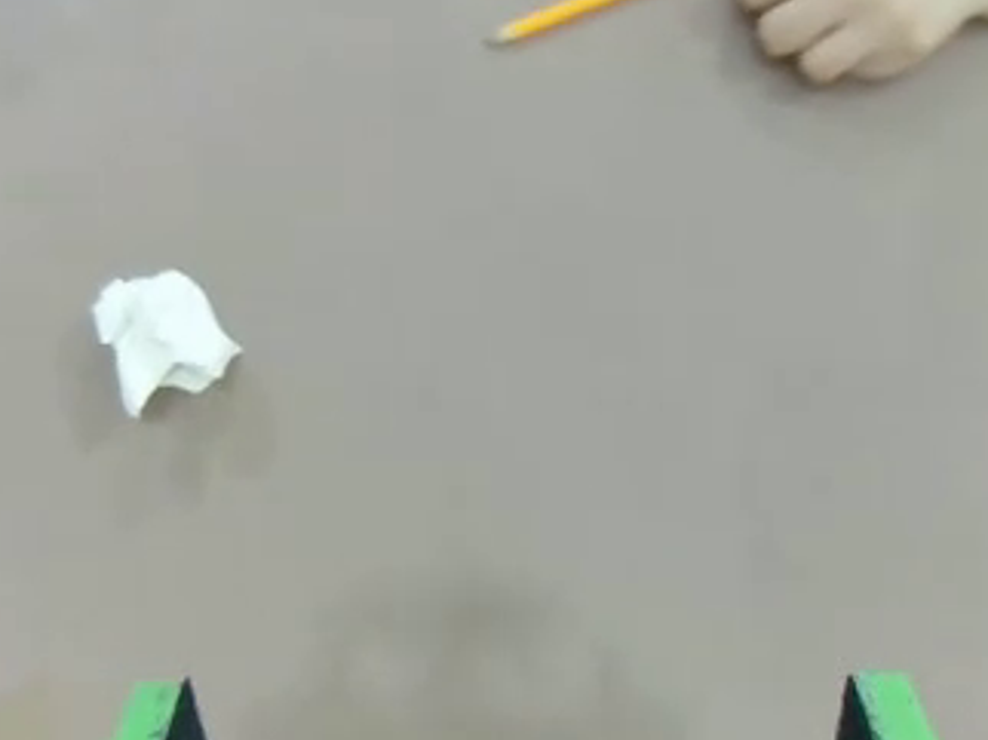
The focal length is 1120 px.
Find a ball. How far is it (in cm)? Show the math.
Position in the image: (167, 339)
Edges: (144, 278), (186, 390)
Span in the image = sqrt((186 - 144)^2 + (390 - 278)^2) = 120 px
Actual span ≈ 4.7 cm
Distance = focal length * actual span / span in the image = 1120 * 4.7 / 120 = 43.9 cm
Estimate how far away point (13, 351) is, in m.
0.433
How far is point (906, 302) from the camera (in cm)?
47.1
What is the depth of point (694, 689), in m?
0.417
